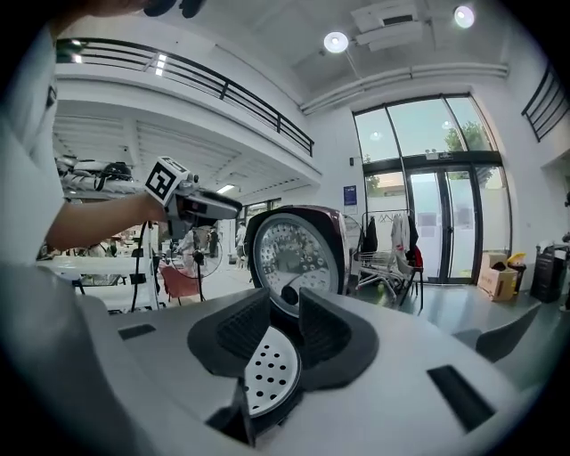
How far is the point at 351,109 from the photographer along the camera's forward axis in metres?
2.859

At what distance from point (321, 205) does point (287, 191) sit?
127.1cm

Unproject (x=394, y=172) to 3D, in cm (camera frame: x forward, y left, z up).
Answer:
(243.2, -242.2, 116.0)

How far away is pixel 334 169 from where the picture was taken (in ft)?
10.290

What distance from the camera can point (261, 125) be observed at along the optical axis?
1.826 meters

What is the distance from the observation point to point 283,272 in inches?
11.70

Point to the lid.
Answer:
(293, 253)

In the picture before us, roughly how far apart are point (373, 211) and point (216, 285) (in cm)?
405.9

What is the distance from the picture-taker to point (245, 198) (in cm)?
542.0

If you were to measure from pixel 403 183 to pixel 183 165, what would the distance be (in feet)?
16.226

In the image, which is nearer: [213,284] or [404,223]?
[404,223]

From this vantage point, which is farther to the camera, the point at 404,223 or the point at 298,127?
the point at 298,127

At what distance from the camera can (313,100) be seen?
2.977 metres

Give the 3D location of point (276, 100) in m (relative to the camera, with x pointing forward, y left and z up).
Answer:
(2.663, 0.232, 3.100)

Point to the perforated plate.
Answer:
(266, 369)

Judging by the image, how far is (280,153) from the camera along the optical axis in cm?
227.8

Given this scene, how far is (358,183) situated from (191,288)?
392.6 cm

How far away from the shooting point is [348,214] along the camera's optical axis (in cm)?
288.6

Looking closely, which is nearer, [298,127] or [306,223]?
[306,223]
